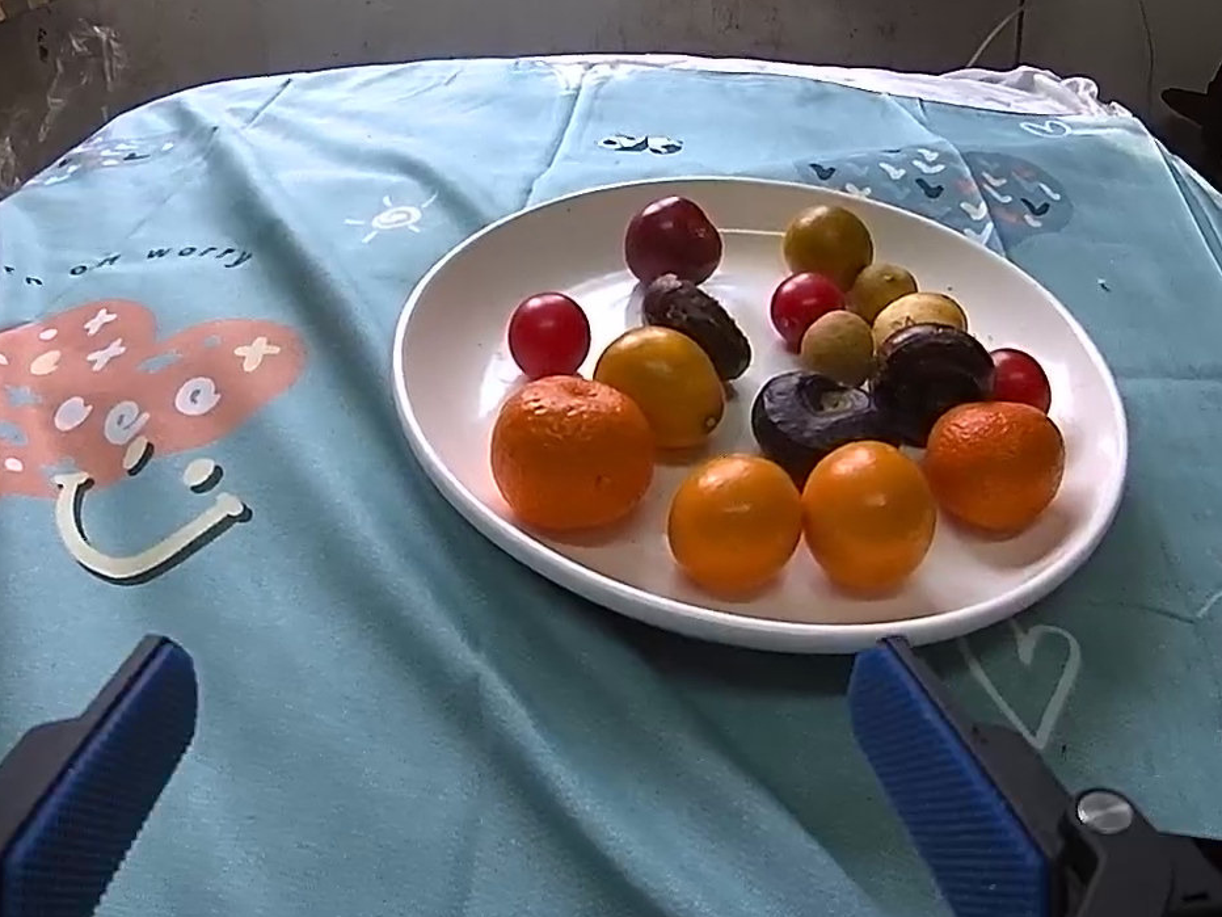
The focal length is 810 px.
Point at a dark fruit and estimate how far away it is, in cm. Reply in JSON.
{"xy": [675, 302], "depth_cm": 26.7}
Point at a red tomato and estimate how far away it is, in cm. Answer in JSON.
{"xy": [552, 339], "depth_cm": 27.5}
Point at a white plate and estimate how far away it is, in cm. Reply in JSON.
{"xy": [456, 374], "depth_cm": 27.9}
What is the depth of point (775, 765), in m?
0.176
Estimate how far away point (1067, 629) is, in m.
0.191
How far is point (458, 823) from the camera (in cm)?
17.0
